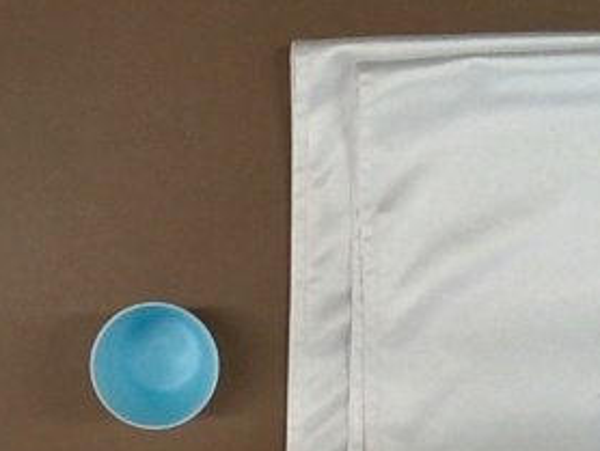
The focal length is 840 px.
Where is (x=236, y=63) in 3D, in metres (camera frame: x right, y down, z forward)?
(-0.045, -0.109, 0.590)

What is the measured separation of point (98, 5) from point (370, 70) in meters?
0.190

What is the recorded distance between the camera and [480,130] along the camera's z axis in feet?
1.969

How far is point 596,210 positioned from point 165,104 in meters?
0.303

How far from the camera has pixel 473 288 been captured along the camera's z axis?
0.593 meters

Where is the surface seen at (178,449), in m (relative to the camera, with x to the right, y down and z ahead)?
(-0.085, 0.156, 0.566)

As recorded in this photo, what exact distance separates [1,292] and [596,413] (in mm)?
422

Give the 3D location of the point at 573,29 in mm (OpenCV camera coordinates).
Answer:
(180, -129, 614)

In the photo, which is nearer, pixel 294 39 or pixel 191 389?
pixel 191 389

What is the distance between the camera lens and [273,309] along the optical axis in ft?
1.904

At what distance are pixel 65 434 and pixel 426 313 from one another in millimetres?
264

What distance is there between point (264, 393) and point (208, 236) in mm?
116

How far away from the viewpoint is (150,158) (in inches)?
22.81

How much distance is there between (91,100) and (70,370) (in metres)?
0.187

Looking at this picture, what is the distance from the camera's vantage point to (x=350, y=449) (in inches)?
22.63

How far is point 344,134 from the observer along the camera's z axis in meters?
0.591

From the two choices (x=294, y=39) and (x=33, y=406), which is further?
(x=294, y=39)

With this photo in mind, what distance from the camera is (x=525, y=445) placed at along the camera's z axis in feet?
1.930

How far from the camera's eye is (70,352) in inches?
22.18

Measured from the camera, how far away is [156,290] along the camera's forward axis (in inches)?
22.57
